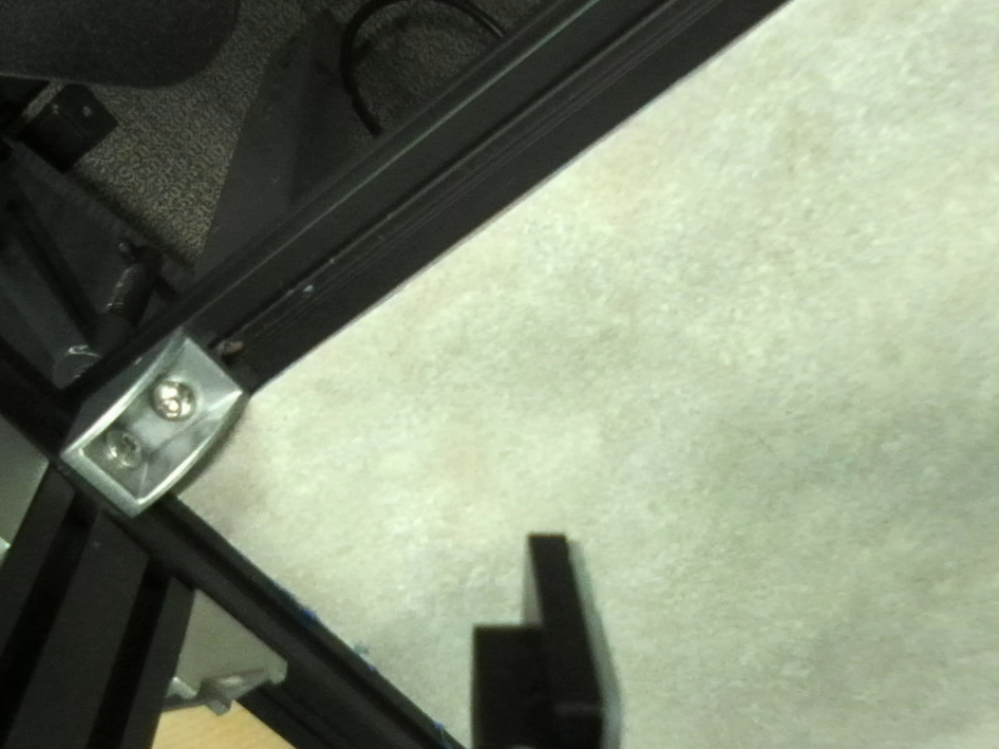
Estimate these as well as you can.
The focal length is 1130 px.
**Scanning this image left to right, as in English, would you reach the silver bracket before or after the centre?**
before

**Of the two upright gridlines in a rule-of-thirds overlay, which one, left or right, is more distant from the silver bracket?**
right

